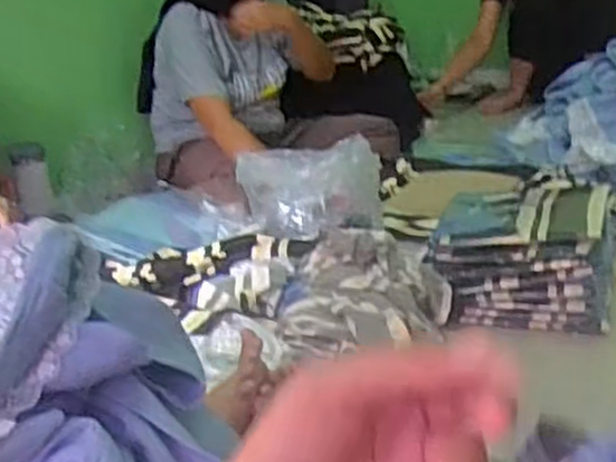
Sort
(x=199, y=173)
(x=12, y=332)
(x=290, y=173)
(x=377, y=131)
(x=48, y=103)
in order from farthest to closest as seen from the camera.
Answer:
(x=377, y=131) > (x=199, y=173) > (x=48, y=103) > (x=290, y=173) > (x=12, y=332)

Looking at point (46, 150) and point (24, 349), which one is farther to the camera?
point (46, 150)

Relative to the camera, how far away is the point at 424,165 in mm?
2229

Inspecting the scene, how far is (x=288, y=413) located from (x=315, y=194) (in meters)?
1.311

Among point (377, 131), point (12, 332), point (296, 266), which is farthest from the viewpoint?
point (377, 131)

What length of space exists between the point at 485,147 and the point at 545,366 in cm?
111.5

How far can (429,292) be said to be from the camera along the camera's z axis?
1333 mm

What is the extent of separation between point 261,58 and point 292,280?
84.2cm

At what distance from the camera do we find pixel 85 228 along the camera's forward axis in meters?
1.763

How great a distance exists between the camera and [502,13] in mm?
2770

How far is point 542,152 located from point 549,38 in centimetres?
69.7

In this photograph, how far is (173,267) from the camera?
146.3 centimetres

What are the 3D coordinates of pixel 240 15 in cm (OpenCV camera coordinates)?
(-14.9, -48.4, 194.7)

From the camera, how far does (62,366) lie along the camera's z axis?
1.825ft

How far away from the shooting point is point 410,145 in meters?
2.454

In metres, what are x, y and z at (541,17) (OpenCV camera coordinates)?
(0.753, -0.686, 2.714)

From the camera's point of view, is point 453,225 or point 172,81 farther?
point 172,81

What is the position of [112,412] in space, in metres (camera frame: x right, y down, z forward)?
(-0.134, 0.125, 0.587)

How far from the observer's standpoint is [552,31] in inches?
106.99

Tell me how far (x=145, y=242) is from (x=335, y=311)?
2.214 ft

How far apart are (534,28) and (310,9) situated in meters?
0.756

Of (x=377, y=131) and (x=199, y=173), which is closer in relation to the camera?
(x=199, y=173)

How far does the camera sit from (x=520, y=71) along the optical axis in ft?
9.333
